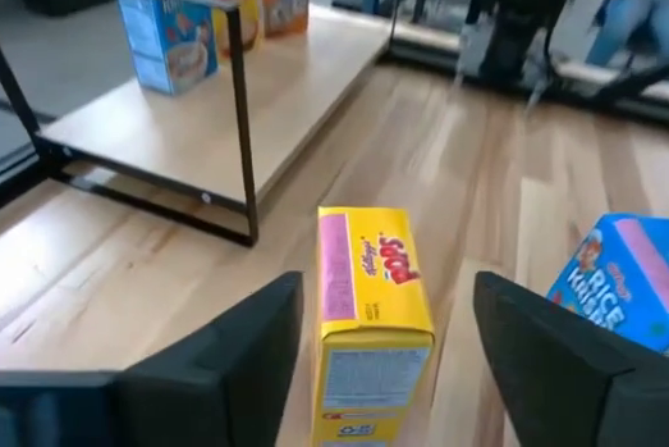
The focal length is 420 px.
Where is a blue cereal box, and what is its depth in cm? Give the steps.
Location: (168, 23)
Edge pixels: (129, 42), (213, 30)
Apparent span = √((213 - 129)² + (42 - 30)²) = 85 px
Physical span ≈ 7.9 cm
Depth = focal length · physical span / apparent span = 420 · 7.9 / 85 = 39.0 cm
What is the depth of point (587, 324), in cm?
7.6
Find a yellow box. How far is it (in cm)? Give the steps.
Location: (375, 327)
Edge pixels: (319, 326), (432, 330)
Apparent span = √((432 - 319)² + (330 - 326)²) = 113 px
Physical span ≈ 4.0 cm
Depth = focal length · physical span / apparent span = 420 · 4.0 / 113 = 14.9 cm
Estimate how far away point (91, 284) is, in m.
0.29
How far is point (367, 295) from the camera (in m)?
0.15
